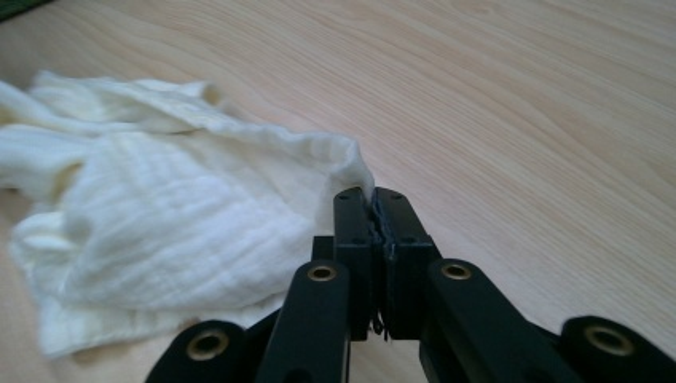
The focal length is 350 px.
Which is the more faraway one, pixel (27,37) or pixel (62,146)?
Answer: Looks like pixel (27,37).
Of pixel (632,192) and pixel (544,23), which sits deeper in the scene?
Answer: Pixel (544,23), it's more distant.
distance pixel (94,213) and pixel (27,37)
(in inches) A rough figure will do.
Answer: It's about 9 inches.
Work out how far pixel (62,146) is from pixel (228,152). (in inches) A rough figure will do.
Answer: I get 3 inches.
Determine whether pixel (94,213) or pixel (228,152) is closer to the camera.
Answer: Pixel (94,213) sits closer.
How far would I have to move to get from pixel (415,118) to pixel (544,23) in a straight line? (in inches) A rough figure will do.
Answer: roughly 5 inches
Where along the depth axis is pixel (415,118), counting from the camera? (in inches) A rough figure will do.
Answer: I'd say 8 inches.
